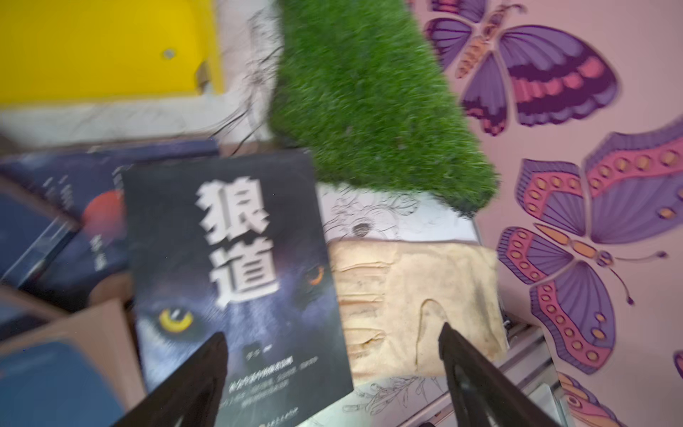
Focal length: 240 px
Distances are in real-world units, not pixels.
the point at x=172, y=346 distance from the point at x=277, y=353: 0.075 m
more distant: the point at x=567, y=120 or the point at x=172, y=346: The point at x=567, y=120
the point at x=244, y=82 depth estimate: 0.263 m
the point at x=430, y=290 observed depth: 0.287 m
distant one of the point at x=277, y=353, the point at x=322, y=87: The point at x=322, y=87
line length the point at x=430, y=290 to the point at x=244, y=82: 0.308 m
direct distance the point at x=562, y=45–the point at x=567, y=120: 0.074 m
